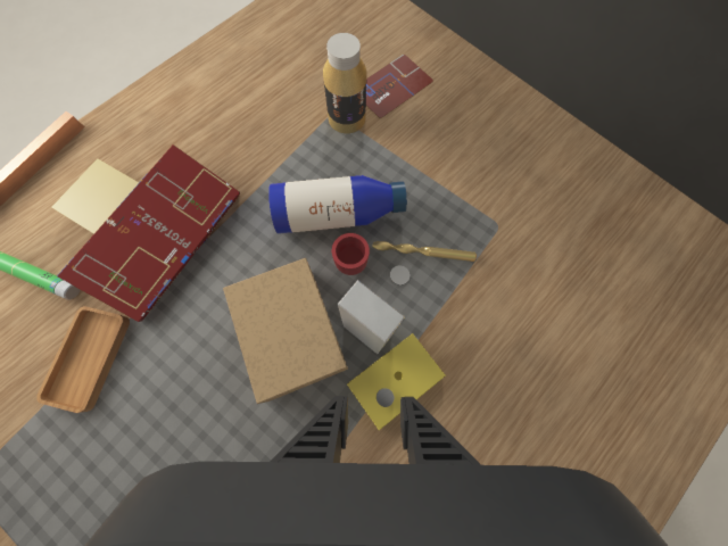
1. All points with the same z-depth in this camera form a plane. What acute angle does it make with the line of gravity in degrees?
approximately 73 deg
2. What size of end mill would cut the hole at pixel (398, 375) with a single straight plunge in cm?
approximately 0.8 centimeters
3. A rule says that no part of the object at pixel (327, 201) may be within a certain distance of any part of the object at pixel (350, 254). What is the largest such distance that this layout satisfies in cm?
approximately 1.0 centimeters
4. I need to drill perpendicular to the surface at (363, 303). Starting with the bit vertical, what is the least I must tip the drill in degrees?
approximately 0 deg
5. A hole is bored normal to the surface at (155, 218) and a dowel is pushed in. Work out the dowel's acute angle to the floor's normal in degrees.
approximately 24 deg
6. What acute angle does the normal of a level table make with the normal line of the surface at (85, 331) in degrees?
approximately 1 deg
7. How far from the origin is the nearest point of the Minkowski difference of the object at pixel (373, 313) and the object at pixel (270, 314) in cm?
approximately 1.0 centimeters
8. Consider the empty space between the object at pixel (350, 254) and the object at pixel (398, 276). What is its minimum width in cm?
approximately 2.5 centimeters
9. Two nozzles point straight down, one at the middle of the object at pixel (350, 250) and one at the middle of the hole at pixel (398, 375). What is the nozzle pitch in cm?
approximately 12.1 centimeters
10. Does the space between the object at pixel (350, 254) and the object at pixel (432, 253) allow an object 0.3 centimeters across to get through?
yep
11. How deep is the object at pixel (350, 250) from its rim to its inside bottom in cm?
approximately 2.4 centimeters
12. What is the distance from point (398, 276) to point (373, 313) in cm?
approximately 12.2 centimeters
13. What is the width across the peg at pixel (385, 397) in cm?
approximately 1.5 centimeters
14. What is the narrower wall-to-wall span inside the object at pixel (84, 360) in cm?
approximately 3.9 centimeters
